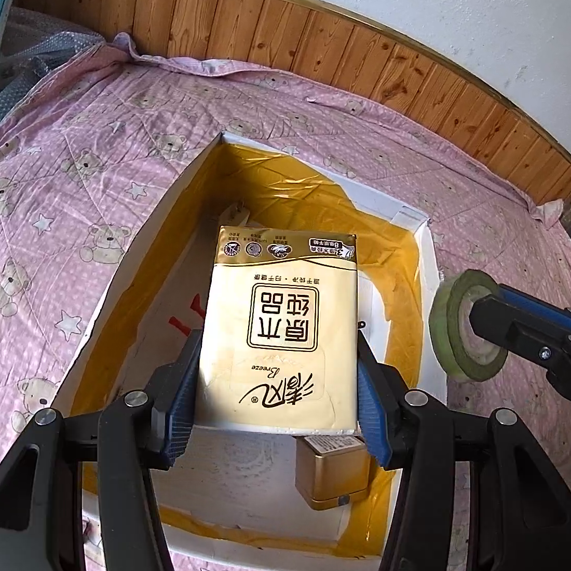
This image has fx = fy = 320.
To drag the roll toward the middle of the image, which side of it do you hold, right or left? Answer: left
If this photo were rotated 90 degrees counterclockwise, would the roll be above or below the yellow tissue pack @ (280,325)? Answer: above
